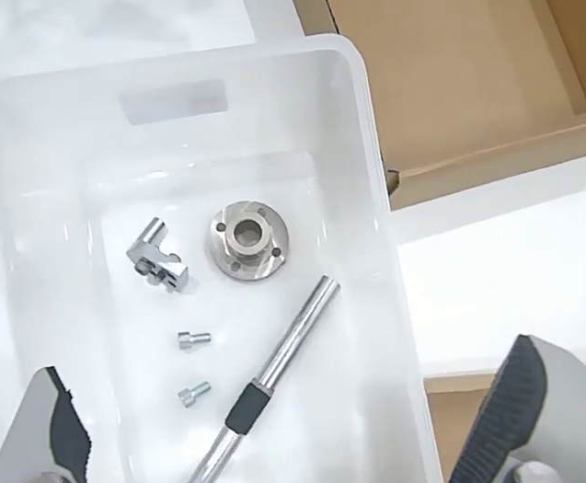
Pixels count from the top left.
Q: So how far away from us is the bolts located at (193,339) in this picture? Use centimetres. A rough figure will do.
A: 30 centimetres.
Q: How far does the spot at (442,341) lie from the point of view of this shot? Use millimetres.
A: 316 millimetres.
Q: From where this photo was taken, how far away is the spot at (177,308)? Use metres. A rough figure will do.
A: 0.31 metres.
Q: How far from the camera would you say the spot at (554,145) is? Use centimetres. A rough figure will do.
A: 31 centimetres.
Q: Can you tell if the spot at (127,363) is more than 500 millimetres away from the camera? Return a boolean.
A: False
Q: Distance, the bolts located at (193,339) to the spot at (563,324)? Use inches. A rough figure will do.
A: 11 inches.
